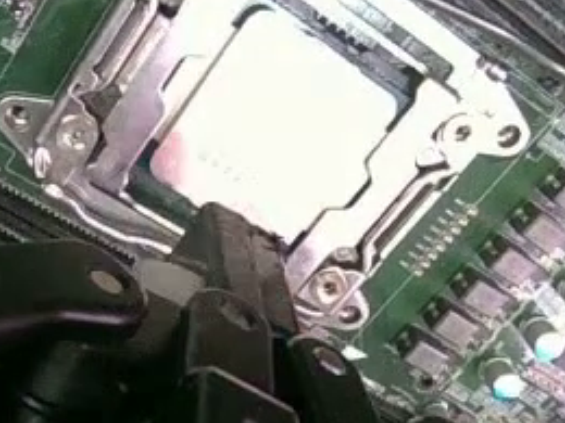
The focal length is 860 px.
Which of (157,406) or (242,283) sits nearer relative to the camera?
(157,406)

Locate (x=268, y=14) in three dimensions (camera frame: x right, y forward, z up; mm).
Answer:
(-3, 177, 39)

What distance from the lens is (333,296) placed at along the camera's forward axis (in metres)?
0.211

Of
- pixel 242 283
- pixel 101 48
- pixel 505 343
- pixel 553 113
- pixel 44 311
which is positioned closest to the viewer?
pixel 44 311

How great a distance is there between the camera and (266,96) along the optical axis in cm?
18.4

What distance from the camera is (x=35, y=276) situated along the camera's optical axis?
0.331 feet

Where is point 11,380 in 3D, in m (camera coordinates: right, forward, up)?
(-0.033, 0.100, -0.020)

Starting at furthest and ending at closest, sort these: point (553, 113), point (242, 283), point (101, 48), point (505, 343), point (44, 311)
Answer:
point (505, 343) → point (553, 113) → point (101, 48) → point (242, 283) → point (44, 311)

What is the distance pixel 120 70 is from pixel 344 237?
64mm

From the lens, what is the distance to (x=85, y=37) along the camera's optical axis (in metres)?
0.181

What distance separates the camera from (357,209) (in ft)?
0.660

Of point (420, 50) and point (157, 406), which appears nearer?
point (157, 406)

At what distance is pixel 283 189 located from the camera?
194 mm

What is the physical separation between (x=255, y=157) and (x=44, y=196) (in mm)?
49

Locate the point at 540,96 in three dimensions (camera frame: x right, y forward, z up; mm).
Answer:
(56, 203, 25)

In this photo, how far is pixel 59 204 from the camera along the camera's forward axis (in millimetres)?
195

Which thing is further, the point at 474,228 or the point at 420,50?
the point at 474,228

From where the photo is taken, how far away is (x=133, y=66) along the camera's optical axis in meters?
0.178

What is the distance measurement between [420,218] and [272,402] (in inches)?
4.68

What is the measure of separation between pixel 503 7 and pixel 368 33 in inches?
1.11

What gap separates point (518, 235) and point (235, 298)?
0.106 meters

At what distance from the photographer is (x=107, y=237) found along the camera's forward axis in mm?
200
